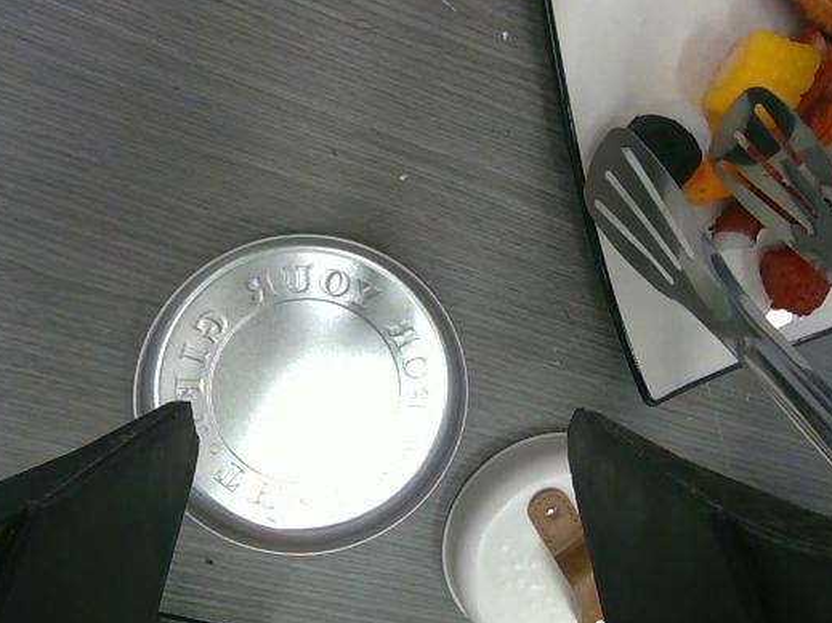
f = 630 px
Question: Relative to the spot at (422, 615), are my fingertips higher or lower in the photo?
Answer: Higher

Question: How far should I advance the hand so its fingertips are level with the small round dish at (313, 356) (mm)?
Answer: About 88 mm

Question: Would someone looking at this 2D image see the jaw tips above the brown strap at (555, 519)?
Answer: Yes

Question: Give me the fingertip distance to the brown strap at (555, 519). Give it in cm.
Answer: About 15.7 cm

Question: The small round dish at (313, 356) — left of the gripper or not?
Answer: Yes

